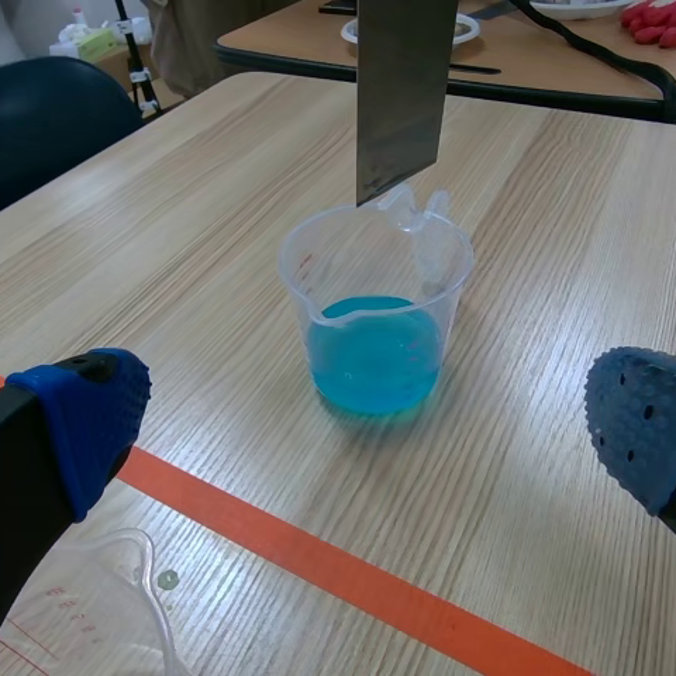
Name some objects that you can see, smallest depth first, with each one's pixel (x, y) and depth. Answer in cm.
- metal blade: [404, 48], 18.0 cm
- clear plastic measuring cup: [375, 289], 34.1 cm
- red rubber glove: [652, 34], 66.7 cm
- white plate: [348, 31], 73.2 cm
- black tripod: [138, 73], 177.4 cm
- cardboard box: [114, 62], 187.1 cm

